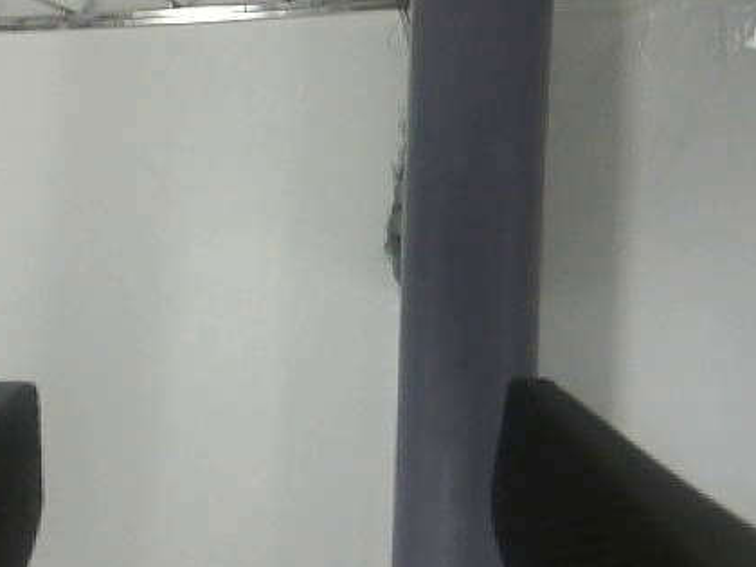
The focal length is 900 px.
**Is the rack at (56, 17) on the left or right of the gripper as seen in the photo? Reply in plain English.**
Relative to the gripper, the rack at (56, 17) is on the left.

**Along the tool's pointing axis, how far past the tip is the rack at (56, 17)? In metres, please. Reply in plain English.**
The remaining forward travel before the fingers are even with the rack at (56, 17) is 0.219 m.

